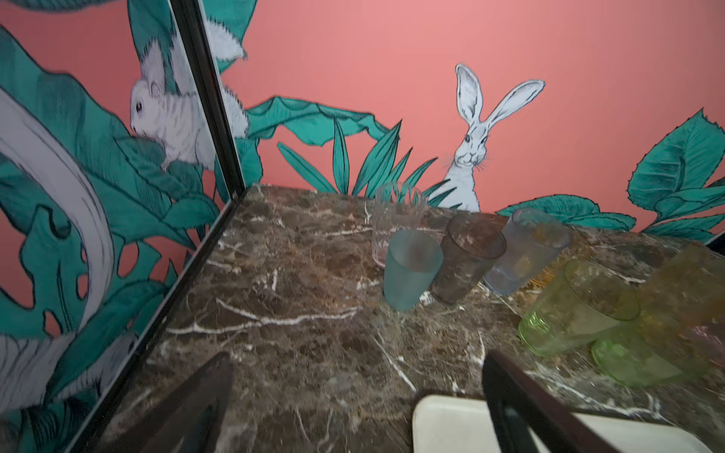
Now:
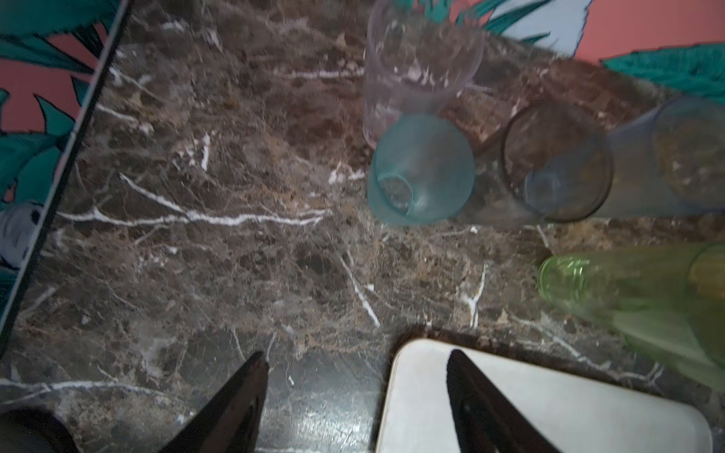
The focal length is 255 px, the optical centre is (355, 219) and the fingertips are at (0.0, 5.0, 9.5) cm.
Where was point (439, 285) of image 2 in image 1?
[451, 350]
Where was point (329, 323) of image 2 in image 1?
[375, 393]
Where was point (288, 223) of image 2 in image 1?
[332, 318]
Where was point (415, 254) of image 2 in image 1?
[427, 329]
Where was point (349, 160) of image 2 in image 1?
[367, 275]
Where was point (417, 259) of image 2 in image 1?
[429, 332]
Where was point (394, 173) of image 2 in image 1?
[398, 263]
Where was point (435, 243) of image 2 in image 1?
[438, 320]
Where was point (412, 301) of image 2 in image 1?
[435, 366]
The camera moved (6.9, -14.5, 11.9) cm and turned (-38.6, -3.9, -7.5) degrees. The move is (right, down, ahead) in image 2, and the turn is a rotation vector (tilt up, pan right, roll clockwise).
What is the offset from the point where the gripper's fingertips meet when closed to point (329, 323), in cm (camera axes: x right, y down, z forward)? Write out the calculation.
Match in image 1: (375, 393)
Lens distortion: small
With the camera's turn undone = (375, 393) rotated by (38.6, 3.9, 7.5) degrees = (379, 202)
Shift in y = 202 - 323 = -121 px
Pixels from centre = 202 - 219 = -17 px
Depth = (focal length × move down - pixels from centre × move ahead) / shift = (255 × (-14.5) - (-17) × 11.9) / (-121) = (-3697.5 - (-202.3)) / (-121) = -3495.2 / (-121) = 28.9 cm
Right of the camera ≈ -3.0 cm
Down from the camera ≈ 11.0 cm
Offset = (right, down, depth) - fingertips = (-3.0, 11.0, 28.9) - (0.0, 5.0, 9.5) = (-3.0, 6.0, 19.4) cm
Between the fingers? no
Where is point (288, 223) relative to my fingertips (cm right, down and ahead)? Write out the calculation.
Match in image 1: (332, 318)
Lens distortion: small, but non-square pixels can throw off triangulation
Depth by eye ≈ 29.1 cm
Right of the camera = (x - centre x) × depth / focal length = (288 - 355) × 29.1 / 255 = -7.6 cm
Down from the camera = (y - centre y) × depth / focal length = (223 - 219) × 29.1 / 255 = 0.5 cm
Offset = (right, down, depth) - fingertips = (-7.6, 0.5, 29.1) - (0.0, 5.0, 9.5) = (-7.6, -4.5, 19.6) cm
Between the fingers? no
